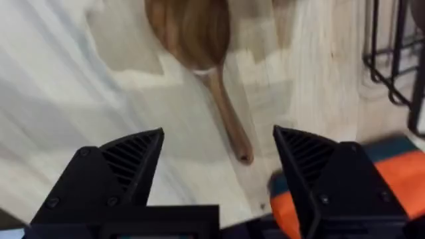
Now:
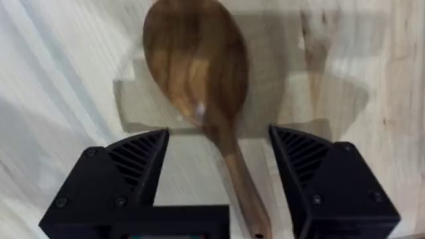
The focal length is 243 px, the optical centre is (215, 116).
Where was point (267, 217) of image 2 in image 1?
[249, 143]
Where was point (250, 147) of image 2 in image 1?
[233, 84]
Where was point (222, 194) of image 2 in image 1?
[213, 129]
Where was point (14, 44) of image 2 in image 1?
[18, 12]
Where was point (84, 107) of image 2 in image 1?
[90, 65]
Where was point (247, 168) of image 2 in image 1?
[231, 104]
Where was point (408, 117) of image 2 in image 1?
[349, 50]
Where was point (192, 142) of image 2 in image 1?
[185, 87]
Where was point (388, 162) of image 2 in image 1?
[336, 87]
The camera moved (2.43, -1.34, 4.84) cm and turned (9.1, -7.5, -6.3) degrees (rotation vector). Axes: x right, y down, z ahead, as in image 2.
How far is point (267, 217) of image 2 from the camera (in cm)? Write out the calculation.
In image 1: (249, 143)
Lens distortion: small
With the camera's turn undone = (249, 143) rotated by (-9.1, 7.5, 6.3) degrees = (278, 190)
Disparity in y = 190 - 217 = -27 px
Pixels from centre = 190 - 116 = 74 px
Depth = (focal length * move down - pixels from centre * move ahead) / disparity = (243 * (-1.34) - 74 * 4.84) / (-27) = (-325.62 - 358.16) / (-27) = -683.78 / (-27) = 25.3 cm
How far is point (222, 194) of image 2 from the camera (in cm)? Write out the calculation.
In image 1: (213, 129)
Lens distortion: small
With the camera's turn undone = (213, 129) rotated by (-9.1, 7.5, 6.3) degrees = (242, 170)
Disparity in y = 170 - 194 = -24 px
Pixels from centre = 170 - 116 = 54 px
Depth = (focal length * move down - pixels from centre * move ahead) / disparity = (243 * (-1.34) - 54 * 4.84) / (-24) = (-325.62 - 261.36) / (-24) = -586.98 / (-24) = 24.5 cm
